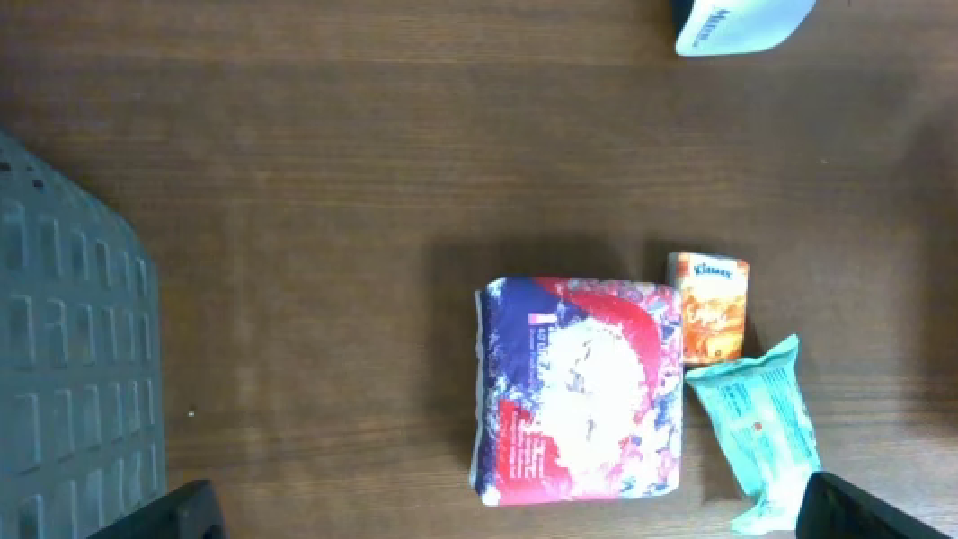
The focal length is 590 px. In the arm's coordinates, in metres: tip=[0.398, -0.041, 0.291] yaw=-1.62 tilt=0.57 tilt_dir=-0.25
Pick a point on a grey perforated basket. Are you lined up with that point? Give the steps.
Grey perforated basket: at (53, 448)
Spot straight below the gripper: (457, 399)
Error right in the image ≈ -0.168 m
Error up in the image ≈ -0.012 m
Image right, in the arm's axes = (cos(yaw), sin(yaw)) = (cos(-1.62), sin(-1.62)) = (-0.049, -0.999)
Image up, in the arm's axes = (-sin(yaw), cos(yaw)) = (0.999, -0.049)
Move = error right * image right + error up * image up = -0.168 * (-0.049, -0.999) + (-0.012) * (0.999, -0.049) = (-0.004, 0.168) m
New position = tip + move = (0.398, -0.041) + (-0.004, 0.168) = (0.394, 0.127) m
Length of the move = sqrt((-0.004)^2 + 0.168^2) = 0.168 m
Lined up (within 0.02 m)? 0.168 >= 0.02, so no
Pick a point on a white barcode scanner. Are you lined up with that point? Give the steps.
White barcode scanner: at (739, 15)
Spot straight below the gripper: (457, 399)
Error right in the image ≈ 0.183 m
Error up in the image ≈ 0.259 m
Image right, in the arm's axes = (cos(yaw), sin(yaw)) = (cos(-1.62), sin(-1.62)) = (-0.049, -0.999)
Image up, in the arm's axes = (-sin(yaw), cos(yaw)) = (0.999, -0.049)
Move = error right * image right + error up * image up = 0.183 * (-0.049, -0.999) + 0.259 * (0.999, -0.049) = (0.250, -0.196) m
New position = tip + move = (0.398, -0.041) + (0.250, -0.196) = (0.648, -0.237) m
Length of the move = sqrt(0.250^2 + (-0.196)^2) = 0.318 m
Lined up (within 0.02 m)? 0.318 >= 0.02, so no
